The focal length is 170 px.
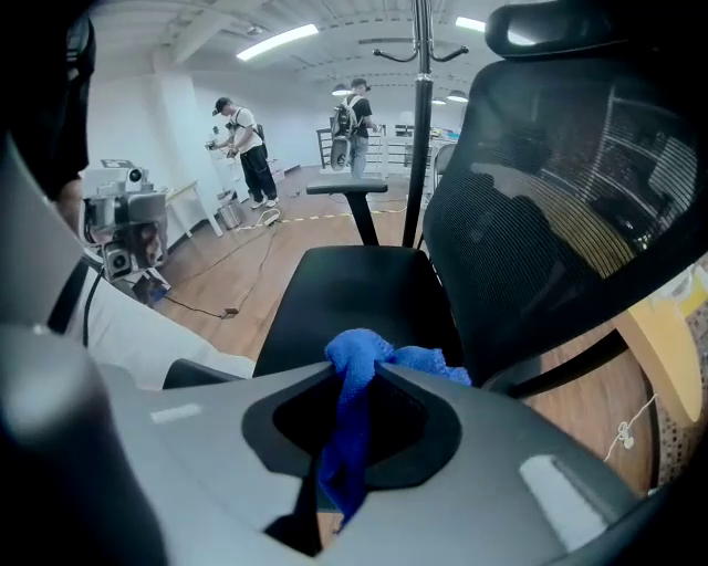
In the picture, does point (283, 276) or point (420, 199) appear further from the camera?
point (283, 276)

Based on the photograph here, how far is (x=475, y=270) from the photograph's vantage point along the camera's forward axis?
250 mm

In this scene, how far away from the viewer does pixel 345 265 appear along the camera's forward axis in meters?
0.555

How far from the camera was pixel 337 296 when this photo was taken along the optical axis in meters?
0.482

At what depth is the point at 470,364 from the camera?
23.4cm

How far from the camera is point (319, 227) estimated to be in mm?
1738

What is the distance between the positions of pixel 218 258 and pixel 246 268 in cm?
50.5

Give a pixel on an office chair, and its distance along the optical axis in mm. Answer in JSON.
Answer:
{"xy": [354, 293], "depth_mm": 483}

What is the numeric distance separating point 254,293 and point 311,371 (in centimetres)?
134.5

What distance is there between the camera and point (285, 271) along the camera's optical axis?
51.88 inches

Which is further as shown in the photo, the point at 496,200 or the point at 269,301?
the point at 269,301

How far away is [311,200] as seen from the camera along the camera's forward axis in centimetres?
222.4

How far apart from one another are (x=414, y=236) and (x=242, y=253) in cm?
164.8

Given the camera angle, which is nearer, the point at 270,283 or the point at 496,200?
the point at 496,200

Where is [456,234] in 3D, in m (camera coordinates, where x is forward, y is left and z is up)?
(0.310, -0.205, 0.094)

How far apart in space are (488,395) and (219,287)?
171.8 centimetres

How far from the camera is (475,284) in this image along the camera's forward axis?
24.8 cm

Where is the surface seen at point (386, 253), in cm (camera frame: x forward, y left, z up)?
(57.3, -10.3, 9.2)
